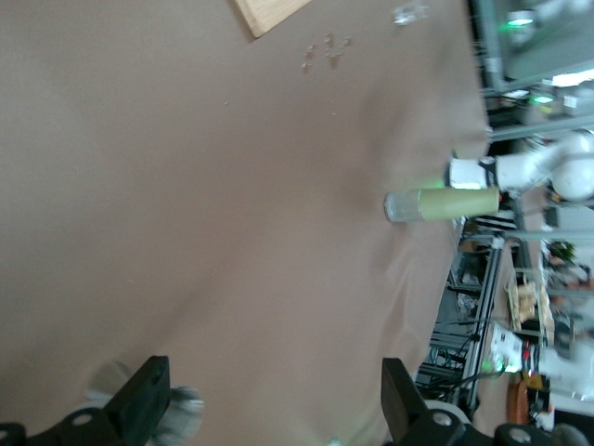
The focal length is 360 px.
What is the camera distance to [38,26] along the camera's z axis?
1.036 ft

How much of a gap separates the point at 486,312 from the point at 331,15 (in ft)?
5.004

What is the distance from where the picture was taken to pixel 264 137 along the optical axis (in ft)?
1.744

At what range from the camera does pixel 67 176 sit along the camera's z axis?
1.088 ft

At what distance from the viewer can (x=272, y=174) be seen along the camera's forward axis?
1.787 feet

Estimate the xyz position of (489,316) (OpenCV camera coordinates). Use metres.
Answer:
(0.883, 0.416, 1.666)

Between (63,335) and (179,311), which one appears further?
(179,311)

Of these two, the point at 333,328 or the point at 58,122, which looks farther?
the point at 333,328

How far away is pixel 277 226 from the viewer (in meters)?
0.552

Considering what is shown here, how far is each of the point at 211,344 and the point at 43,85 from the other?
0.327 meters

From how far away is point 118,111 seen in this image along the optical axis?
36.9 centimetres

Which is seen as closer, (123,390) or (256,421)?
(123,390)

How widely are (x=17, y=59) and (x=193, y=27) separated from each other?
0.203m

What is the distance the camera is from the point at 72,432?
9.7cm

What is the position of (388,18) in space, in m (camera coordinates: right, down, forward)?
(0.214, -0.506, 0.865)

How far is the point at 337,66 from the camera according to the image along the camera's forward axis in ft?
2.250

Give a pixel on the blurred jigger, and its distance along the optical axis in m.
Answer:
[175,413], 0.404 m

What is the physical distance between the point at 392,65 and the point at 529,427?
0.914 metres
